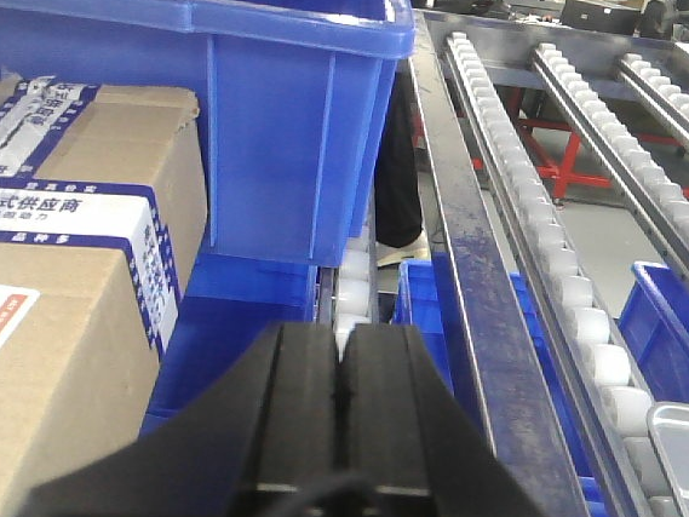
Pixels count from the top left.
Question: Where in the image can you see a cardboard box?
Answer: column 52, row 275

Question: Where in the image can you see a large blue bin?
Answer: column 283, row 118

